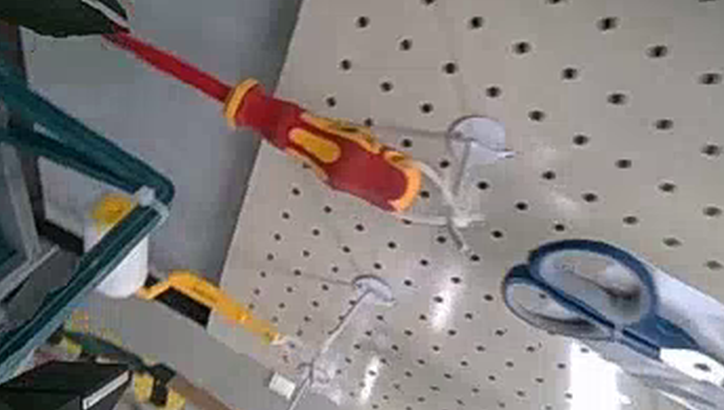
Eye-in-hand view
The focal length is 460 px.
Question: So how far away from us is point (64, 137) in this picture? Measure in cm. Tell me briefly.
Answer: Around 22.9 centimeters.

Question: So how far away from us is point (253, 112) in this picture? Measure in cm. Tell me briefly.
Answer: Around 21.8 centimeters.

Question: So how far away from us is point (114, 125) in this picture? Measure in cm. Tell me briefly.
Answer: Around 43.3 centimeters.

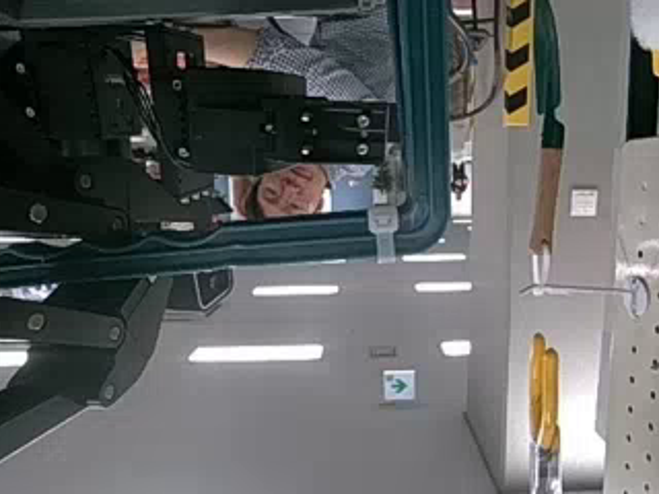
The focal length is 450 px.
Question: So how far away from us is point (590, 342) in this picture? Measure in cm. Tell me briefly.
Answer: Around 205.7 centimeters.

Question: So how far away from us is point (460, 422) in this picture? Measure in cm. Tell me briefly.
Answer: Around 297.7 centimeters.

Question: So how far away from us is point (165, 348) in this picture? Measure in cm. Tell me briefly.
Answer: Around 433.6 centimeters.

